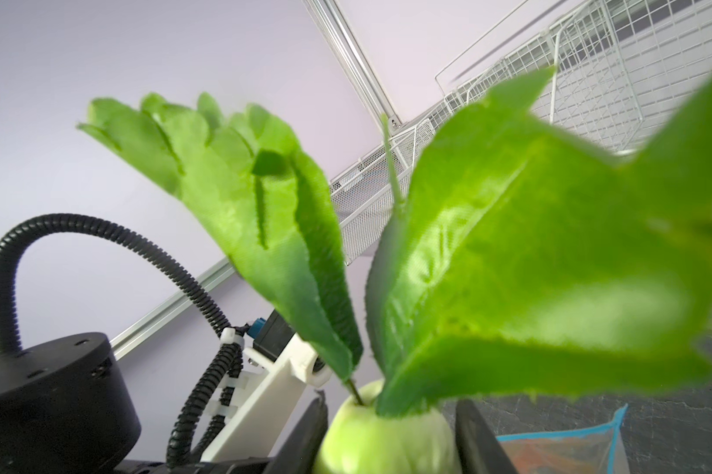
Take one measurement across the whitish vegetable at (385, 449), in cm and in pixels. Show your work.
Actual size ≈ 3.3 cm
Edges: (320, 449), (456, 449)
Size in the image = 456 - 320 = 136 px
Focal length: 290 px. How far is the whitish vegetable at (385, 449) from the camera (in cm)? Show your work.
Distance from the camera = focal length × actual size / size in the image = 290 × 3.3 / 136 = 7.0 cm
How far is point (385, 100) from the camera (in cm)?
63.3
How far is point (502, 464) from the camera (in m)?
0.066
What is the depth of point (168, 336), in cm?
49.7
